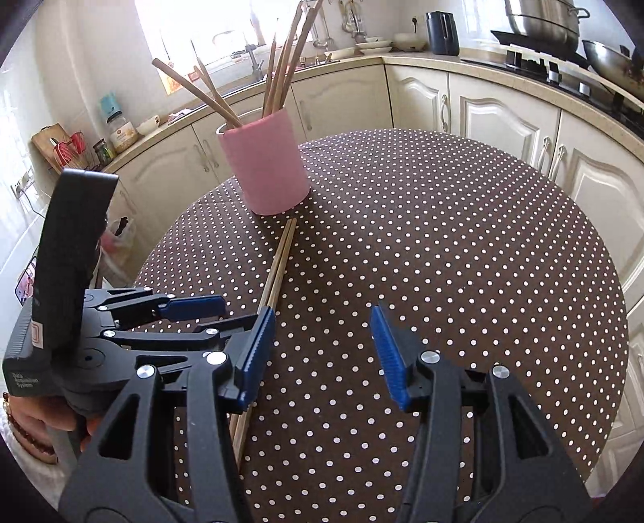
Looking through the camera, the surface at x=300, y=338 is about 0.166 m away.
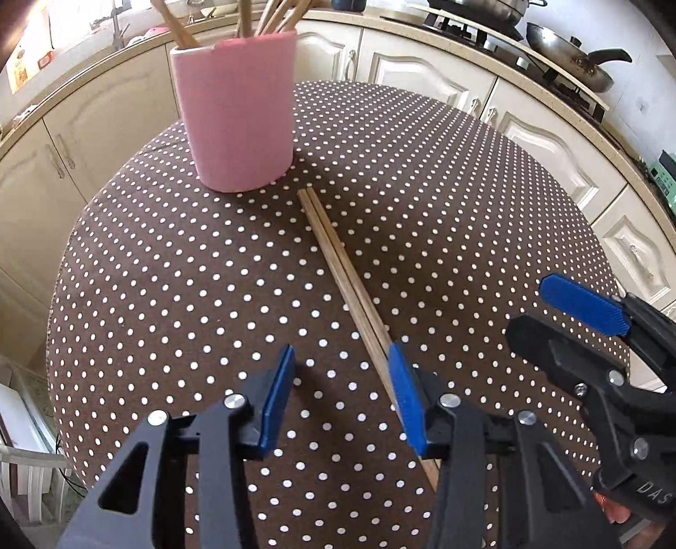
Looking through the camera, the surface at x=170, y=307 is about 0.128 m away.
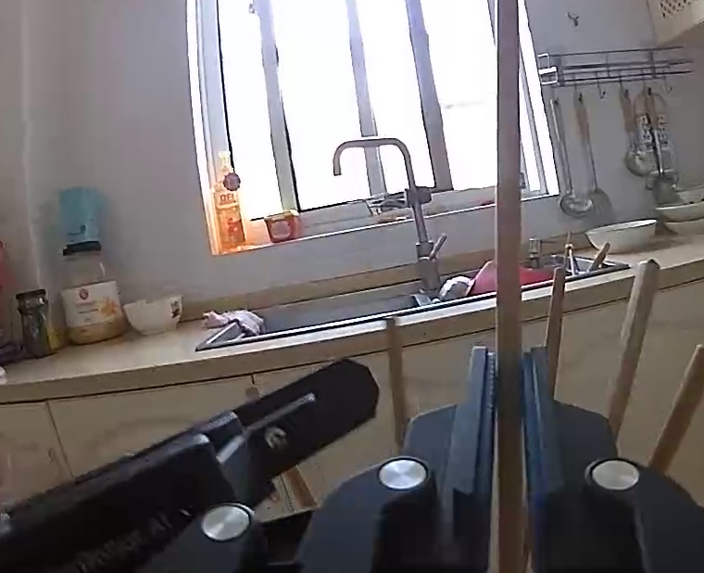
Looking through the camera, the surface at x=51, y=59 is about 1.346 m away.
